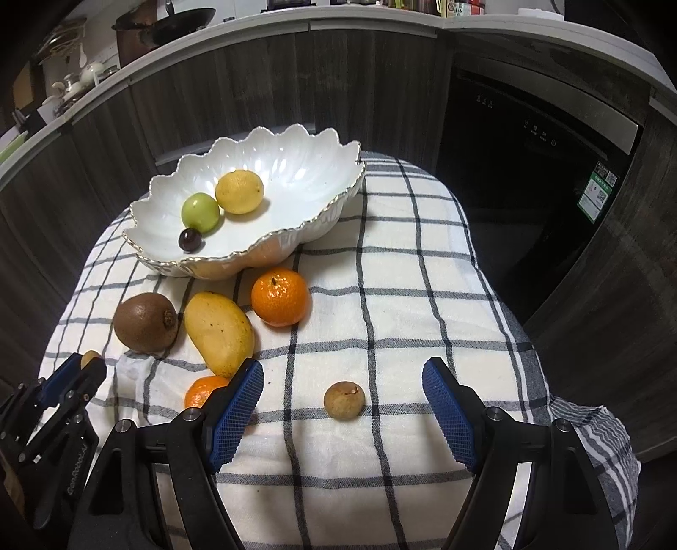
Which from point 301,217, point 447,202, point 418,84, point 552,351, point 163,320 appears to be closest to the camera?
point 163,320

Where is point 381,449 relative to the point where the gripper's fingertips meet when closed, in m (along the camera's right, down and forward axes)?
(0.025, 0.069, 0.022)

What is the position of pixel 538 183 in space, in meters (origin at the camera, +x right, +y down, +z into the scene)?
(0.357, -0.197, 0.345)

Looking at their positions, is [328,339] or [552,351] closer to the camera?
[328,339]

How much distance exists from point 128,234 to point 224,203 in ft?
0.385

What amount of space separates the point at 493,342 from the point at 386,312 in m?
0.099

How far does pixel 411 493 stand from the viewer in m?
0.130

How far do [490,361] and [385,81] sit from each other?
2.545 ft

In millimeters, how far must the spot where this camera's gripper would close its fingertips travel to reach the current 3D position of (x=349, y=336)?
77

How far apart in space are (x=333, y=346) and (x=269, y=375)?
55 mm

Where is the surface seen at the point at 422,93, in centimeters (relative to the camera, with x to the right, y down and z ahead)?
(24.4, -60.4, 59.9)

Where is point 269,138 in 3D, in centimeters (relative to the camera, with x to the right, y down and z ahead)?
(-11.1, -23.3, 33.7)

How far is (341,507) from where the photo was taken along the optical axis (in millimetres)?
126

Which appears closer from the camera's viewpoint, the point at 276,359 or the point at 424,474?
the point at 424,474

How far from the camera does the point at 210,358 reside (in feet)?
0.552

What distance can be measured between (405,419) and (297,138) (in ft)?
1.217

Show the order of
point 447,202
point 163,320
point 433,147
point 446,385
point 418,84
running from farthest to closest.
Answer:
point 433,147 → point 418,84 → point 447,202 → point 163,320 → point 446,385

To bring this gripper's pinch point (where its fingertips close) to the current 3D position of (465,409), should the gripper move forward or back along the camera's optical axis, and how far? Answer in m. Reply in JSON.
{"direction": "back", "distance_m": 0.059}

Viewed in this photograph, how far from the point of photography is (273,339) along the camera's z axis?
0.207 meters

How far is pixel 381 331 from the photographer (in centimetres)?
20.7

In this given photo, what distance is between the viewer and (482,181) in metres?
0.541

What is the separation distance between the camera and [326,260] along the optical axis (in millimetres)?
256

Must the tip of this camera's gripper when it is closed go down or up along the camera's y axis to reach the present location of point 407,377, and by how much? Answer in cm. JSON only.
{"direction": "down", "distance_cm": 2.7}

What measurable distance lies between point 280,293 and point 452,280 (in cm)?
16.0

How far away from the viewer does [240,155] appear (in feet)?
1.112

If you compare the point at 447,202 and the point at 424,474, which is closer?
the point at 424,474

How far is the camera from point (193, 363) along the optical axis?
19.1 cm
